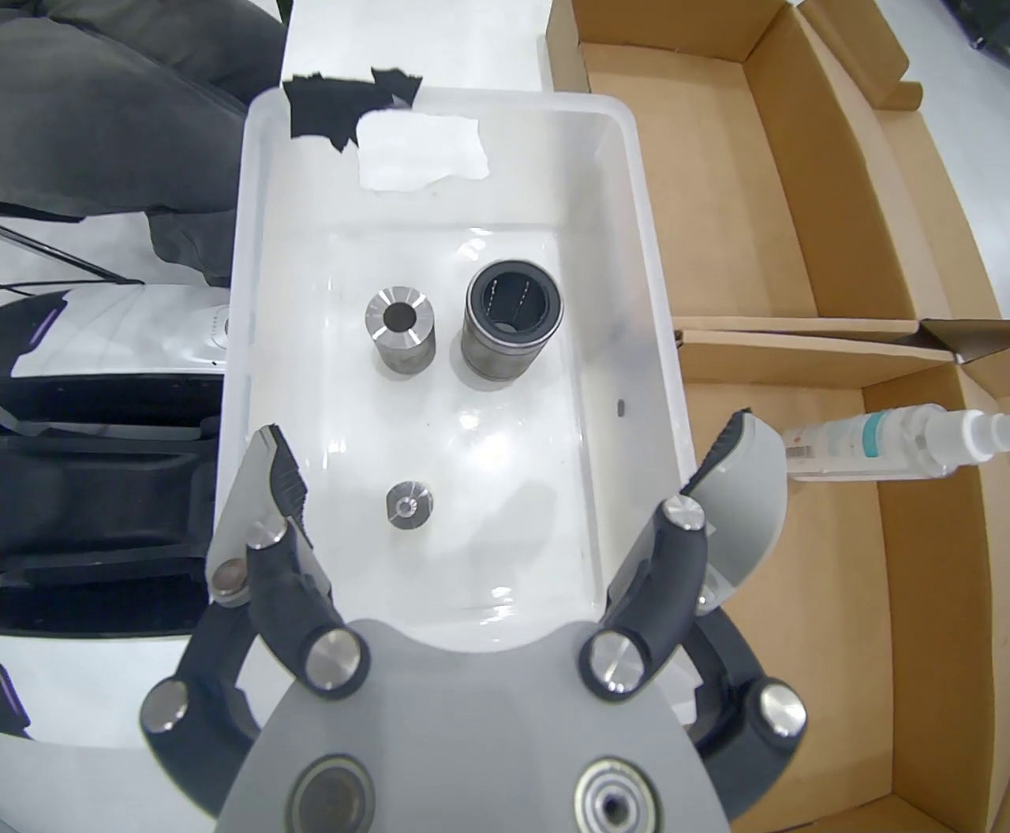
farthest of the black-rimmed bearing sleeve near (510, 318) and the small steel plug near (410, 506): the black-rimmed bearing sleeve
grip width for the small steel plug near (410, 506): 0.024 m
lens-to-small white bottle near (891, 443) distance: 0.185 m
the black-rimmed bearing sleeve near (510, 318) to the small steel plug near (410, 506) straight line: 0.126 m
